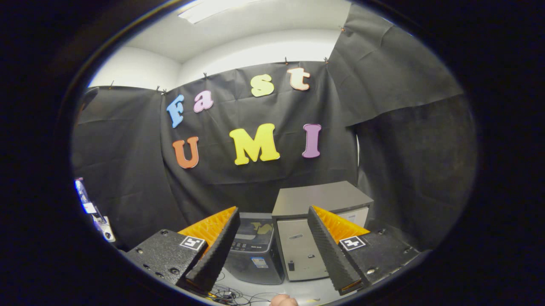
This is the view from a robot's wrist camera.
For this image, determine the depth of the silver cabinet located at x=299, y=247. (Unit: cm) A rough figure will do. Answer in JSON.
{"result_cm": 39}
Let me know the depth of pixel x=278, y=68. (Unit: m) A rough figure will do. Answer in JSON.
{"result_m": 0.90}
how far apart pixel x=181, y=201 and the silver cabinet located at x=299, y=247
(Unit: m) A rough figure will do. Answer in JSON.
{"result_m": 1.14}
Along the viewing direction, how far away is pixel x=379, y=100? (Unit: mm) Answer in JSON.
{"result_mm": 507}
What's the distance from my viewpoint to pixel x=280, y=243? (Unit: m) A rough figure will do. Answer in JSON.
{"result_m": 0.40}
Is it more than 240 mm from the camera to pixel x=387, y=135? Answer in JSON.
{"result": true}
